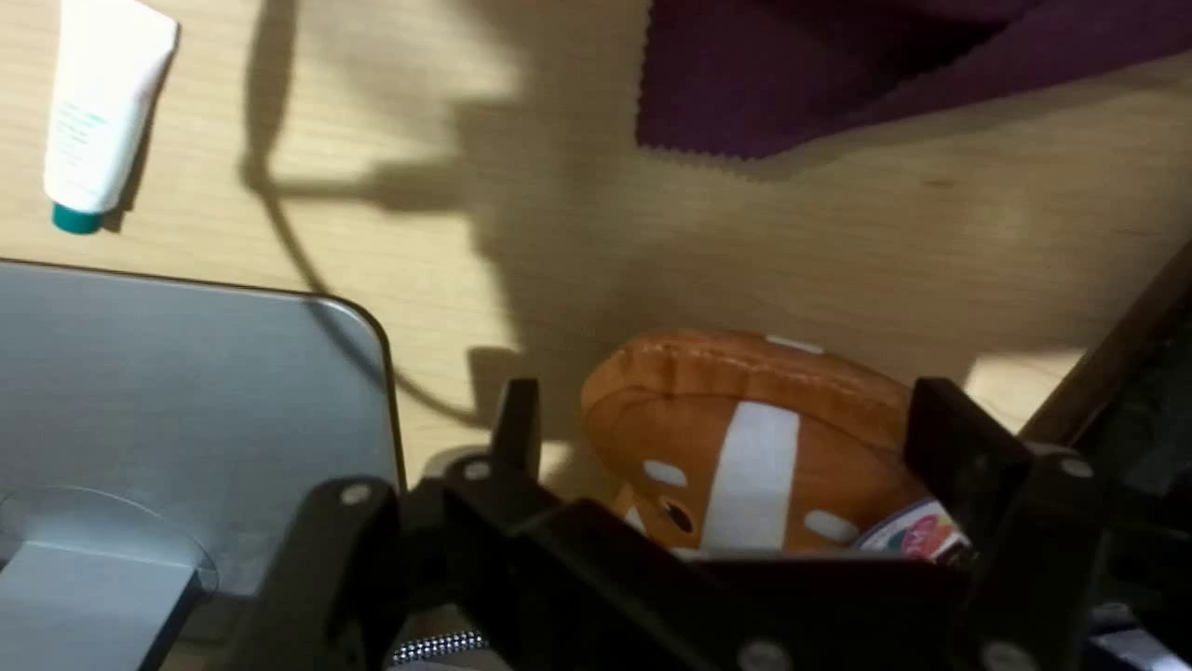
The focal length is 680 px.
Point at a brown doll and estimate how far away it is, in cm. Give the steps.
Position in the image: (671, 410)
Edges: (589, 443), (904, 439)
Size in pixels = √((904 - 589)² + (443 - 439)²) = 315 px
Actual size ≈ 8.3 cm
Distance = focal length · actual size / size in pixels = 680 · 8.3 / 315 = 17.9 cm
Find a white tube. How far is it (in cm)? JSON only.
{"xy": [108, 111], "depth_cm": 17.2}
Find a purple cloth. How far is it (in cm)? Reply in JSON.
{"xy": [792, 75], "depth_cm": 16.2}
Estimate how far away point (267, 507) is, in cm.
26.5
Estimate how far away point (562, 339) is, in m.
0.22
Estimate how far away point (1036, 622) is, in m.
0.07
